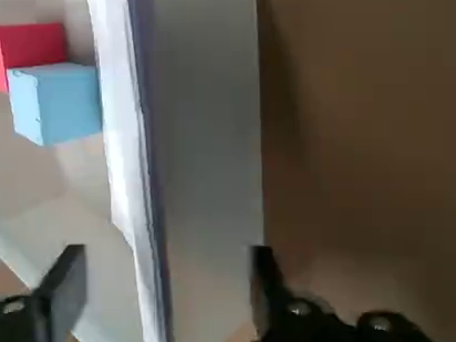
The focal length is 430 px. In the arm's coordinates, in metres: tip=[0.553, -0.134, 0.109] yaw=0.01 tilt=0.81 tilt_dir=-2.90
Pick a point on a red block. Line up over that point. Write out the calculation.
Red block: pixel (19, 49)
Spot straight below the gripper: (327, 176)
Gap right in the picture ≈ -0.290 m
Gap up in the picture ≈ 0.047 m
Picture right, in the arm's axes = (cos(yaw), sin(yaw)) = (cos(0.01), sin(0.01)) = (1.000, 0.010)
Picture up, in the arm's axes = (-sin(yaw), cos(yaw)) = (-0.010, 1.000)
Move = gap right × picture right + gap up × picture up = -0.290 × (1.000, 0.010) + 0.047 × (-0.010, 1.000) = (-0.290, 0.044) m
Goal = tip + move = (0.553, -0.134) + (-0.290, 0.044) = (0.263, -0.090) m
Distance to move = √((-0.290)² + 0.044²) = 0.293 m
Lined up already (within 0.02 m)? 0.293 ≥ 0.02, so no
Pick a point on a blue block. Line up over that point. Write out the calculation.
Blue block: pixel (58, 102)
Spot straight below the gripper: (327, 176)
Gap right in the picture ≈ -0.226 m
Gap up in the picture ≈ 0.008 m
Picture right, in the arm's axes = (cos(yaw), sin(yaw)) = (cos(0.01), sin(0.01)) = (1.000, 0.010)
Picture up, in the arm's axes = (-sin(yaw), cos(yaw)) = (-0.010, 1.000)
Move = gap right × picture right + gap up × picture up = -0.226 × (1.000, 0.010) + 0.008 × (-0.010, 1.000) = (-0.226, 0.006) m
Goal = tip + move = (0.553, -0.134) + (-0.226, 0.006) = (0.327, -0.128) m
Distance to move = √((-0.226)² + 0.006²) = 0.226 m
Lined up already (within 0.02 m)? 0.226 ≥ 0.02, so no
